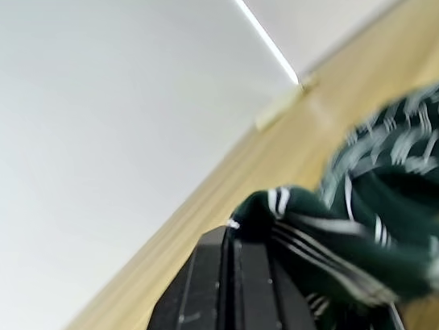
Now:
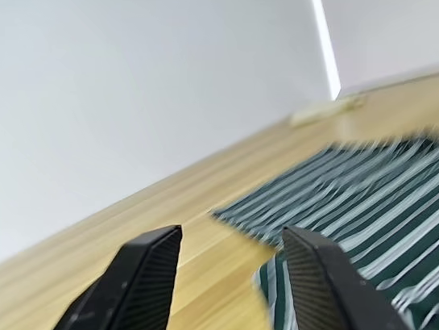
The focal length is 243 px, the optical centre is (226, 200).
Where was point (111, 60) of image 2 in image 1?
[67, 145]
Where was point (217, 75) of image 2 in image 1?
[171, 114]
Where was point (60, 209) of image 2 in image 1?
[73, 296]
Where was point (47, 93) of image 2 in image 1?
[23, 199]
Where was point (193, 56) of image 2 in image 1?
[141, 107]
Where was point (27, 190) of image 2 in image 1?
[38, 290]
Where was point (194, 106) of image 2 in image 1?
[160, 151]
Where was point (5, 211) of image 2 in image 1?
[25, 318]
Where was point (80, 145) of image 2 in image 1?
[69, 232]
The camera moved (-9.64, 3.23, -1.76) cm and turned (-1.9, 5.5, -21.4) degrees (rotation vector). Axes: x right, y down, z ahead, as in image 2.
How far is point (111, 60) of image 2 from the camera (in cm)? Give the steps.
In image 1: (67, 145)
Lens distortion: small
Without the rotation = (67, 145) rotated by (1.9, -5.5, 21.4) degrees = (66, 69)
Disparity in x = 66 - 111 = -45 px
Pixels from centre = 66 - 226 = -160 px
Depth = (focal length * move right - pixels from centre * move ahead) / disparity = (243 * (-9.64) - (-160) * (-1.76)) / (-45) = (-2342.52 - 281.6) / (-45) = -2624.12 / (-45) = 58.3 cm
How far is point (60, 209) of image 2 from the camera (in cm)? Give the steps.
In image 1: (73, 296)
Lens distortion: small
Without the rotation = (73, 296) rotated by (1.9, -5.5, 21.4) degrees = (15, 223)
Disparity in x = 15 - 60 = -45 px
Pixels from centre = 15 - 226 = -211 px
Depth = (focal length * move right - pixels from centre * move ahead) / disparity = (243 * (-9.64) - (-211) * (-1.76)) / (-45) = (-2342.52 - 371.36) / (-45) = -2713.88 / (-45) = 60.3 cm
